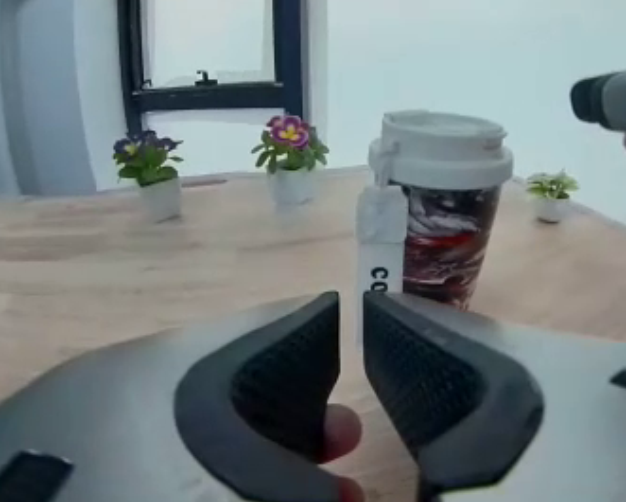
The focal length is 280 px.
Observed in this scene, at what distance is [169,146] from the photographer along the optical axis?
0.42 m

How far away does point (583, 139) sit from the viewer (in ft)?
2.57

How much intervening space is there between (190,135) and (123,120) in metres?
0.37

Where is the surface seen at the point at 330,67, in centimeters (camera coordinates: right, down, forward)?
(5.5, -69.2, 93.0)

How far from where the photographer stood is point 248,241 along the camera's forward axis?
0.41 meters

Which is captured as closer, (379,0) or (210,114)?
(379,0)

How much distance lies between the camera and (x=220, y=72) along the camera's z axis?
1.05 meters

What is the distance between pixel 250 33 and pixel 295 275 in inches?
42.59

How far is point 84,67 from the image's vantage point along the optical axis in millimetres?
905

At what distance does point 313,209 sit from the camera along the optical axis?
0.49 metres

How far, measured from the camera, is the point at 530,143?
864 mm

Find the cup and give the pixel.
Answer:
[447, 233]

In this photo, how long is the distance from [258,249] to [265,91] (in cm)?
87.0

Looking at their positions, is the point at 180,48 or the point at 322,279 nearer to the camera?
the point at 322,279

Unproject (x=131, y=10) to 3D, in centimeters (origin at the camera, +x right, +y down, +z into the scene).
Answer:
(-92.2, -105.1, 92.4)

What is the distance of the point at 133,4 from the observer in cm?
90.9

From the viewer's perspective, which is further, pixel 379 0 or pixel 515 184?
pixel 379 0

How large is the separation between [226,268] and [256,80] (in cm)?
99.0
